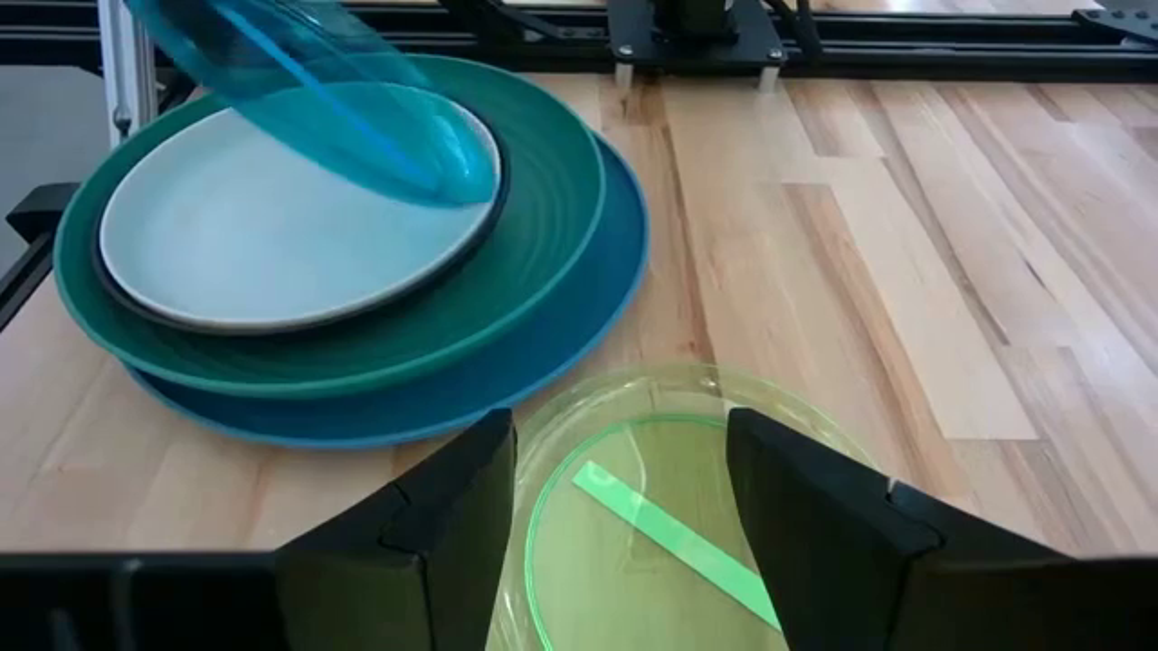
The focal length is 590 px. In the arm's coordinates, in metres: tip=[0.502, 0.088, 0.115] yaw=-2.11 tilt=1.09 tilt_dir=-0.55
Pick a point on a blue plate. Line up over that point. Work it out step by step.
Blue plate: pixel (599, 290)
Where the gripper would land: (602, 617)
Offset right in the image ≈ 0.001 m
Offset up in the image ≈ 0.135 m
Image right, in the arm's axes = (cos(yaw), sin(yaw)) = (cos(-2.11), sin(-2.11)) = (-0.513, -0.858)
Image up, in the arm's axes = (-sin(yaw), cos(yaw)) = (0.858, -0.513)
Move = offset right · image right + offset up · image up = 0.001 · (-0.513, -0.858) + 0.135 · (0.858, -0.513) = (0.115, -0.070) m
New position = tip + move = (0.502, 0.088) + (0.115, -0.070) = (0.617, 0.018) m
Length of the move = √(0.115² + (-0.070)²) = 0.135 m
Lined up already (within 0.02 m)? 0.135 ≥ 0.02, so no
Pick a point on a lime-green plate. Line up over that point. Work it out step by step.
Lime-green plate: pixel (679, 498)
Where the gripper would land: (602, 617)
Offset right in the image ≈ 0.030 m
Offset up in the image ≈ 0.043 m
Image right, in the arm's axes = (cos(yaw), sin(yaw)) = (cos(-2.11), sin(-2.11)) = (-0.513, -0.858)
Image up, in the arm's axes = (-sin(yaw), cos(yaw)) = (0.858, -0.513)
Move = offset right · image right + offset up · image up = 0.030 · (-0.513, -0.858) + 0.043 · (0.858, -0.513) = (0.022, -0.048) m
New position = tip + move = (0.502, 0.088) + (0.022, -0.048) = (0.524, 0.040) m
Length of the move = √(0.022² + (-0.048)²) = 0.053 m
Lined up already (within 0.02 m)? 0.053 ≥ 0.02, so no
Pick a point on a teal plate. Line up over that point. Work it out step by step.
Teal plate: pixel (545, 219)
Where the gripper would land: (602, 617)
Offset right in the image ≈ -0.025 m
Offset up in the image ≈ 0.169 m
Image right, in the arm's axes = (cos(yaw), sin(yaw)) = (cos(-2.11), sin(-2.11)) = (-0.513, -0.858)
Image up, in the arm's axes = (-sin(yaw), cos(yaw)) = (0.858, -0.513)
Move = offset right · image right + offset up · image up = -0.025 · (-0.513, -0.858) + 0.169 · (0.858, -0.513) = (0.158, -0.065) m
New position = tip + move = (0.502, 0.088) + (0.158, -0.065) = (0.660, 0.023) m
Length of the move = √(0.158² + (-0.065)²) = 0.171 m
Lined up already (within 0.02 m)? 0.171 ≥ 0.02, so no
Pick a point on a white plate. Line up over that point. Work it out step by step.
White plate: pixel (272, 219)
Where the gripper would land: (602, 617)
Offset right in the image ≈ -0.163 m
Offset up in the image ≈ 0.176 m
Image right, in the arm's axes = (cos(yaw), sin(yaw)) = (cos(-2.11), sin(-2.11)) = (-0.513, -0.858)
Image up, in the arm's axes = (-sin(yaw), cos(yaw)) = (0.858, -0.513)
Move = offset right · image right + offset up · image up = -0.163 · (-0.513, -0.858) + 0.176 · (0.858, -0.513) = (0.235, 0.050) m
New position = tip + move = (0.502, 0.088) + (0.235, 0.050) = (0.737, 0.138) m
Length of the move = √(0.235² + 0.050²) = 0.240 m
Lined up already (within 0.02 m)? 0.240 ≥ 0.02, so no
